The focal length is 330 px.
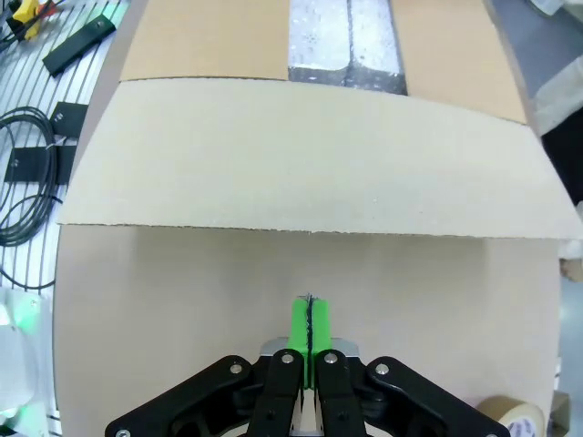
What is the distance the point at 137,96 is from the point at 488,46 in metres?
0.318

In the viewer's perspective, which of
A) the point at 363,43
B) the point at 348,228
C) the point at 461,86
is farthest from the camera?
the point at 363,43

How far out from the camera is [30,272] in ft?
1.281

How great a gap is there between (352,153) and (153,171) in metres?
0.109

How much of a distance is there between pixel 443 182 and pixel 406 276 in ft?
0.484

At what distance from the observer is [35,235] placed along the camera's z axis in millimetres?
399

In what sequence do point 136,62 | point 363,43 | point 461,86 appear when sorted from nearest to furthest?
point 136,62, point 461,86, point 363,43

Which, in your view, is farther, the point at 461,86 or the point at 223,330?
the point at 223,330

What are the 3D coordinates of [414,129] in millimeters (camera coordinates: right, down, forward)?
(81, -64, 203)

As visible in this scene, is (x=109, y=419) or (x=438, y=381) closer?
(x=109, y=419)

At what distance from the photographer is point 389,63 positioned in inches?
10.74

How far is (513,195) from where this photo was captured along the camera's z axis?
190mm

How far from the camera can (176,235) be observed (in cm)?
28.8

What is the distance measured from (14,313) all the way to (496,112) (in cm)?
65.8

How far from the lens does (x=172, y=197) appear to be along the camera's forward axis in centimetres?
15.3

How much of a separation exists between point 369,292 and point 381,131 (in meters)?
0.162

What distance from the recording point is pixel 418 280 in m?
0.310

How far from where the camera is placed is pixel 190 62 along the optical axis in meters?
0.206

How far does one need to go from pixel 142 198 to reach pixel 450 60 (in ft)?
0.863

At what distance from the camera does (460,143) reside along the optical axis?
20.5cm

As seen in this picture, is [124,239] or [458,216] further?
[124,239]

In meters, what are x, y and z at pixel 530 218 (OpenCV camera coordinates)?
(0.161, -0.005, 0.182)

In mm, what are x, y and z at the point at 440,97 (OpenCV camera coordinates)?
(117, -101, 228)
